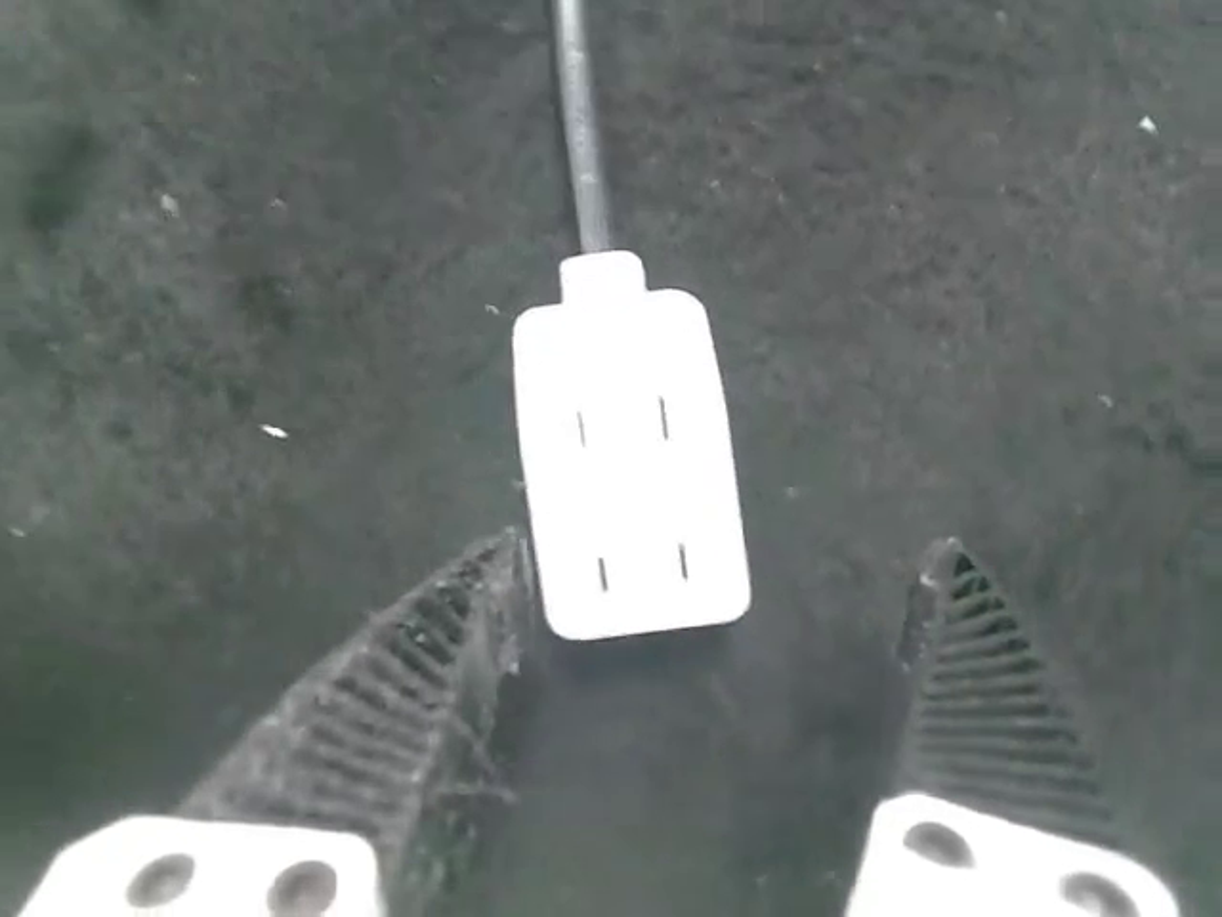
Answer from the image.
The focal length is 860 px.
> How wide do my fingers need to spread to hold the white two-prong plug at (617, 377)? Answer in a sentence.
The real width of the white two-prong plug at (617, 377) is roughly 31 millimeters.
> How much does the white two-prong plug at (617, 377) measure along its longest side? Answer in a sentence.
Lengthwise, the white two-prong plug at (617, 377) comes in at around 60 millimeters.
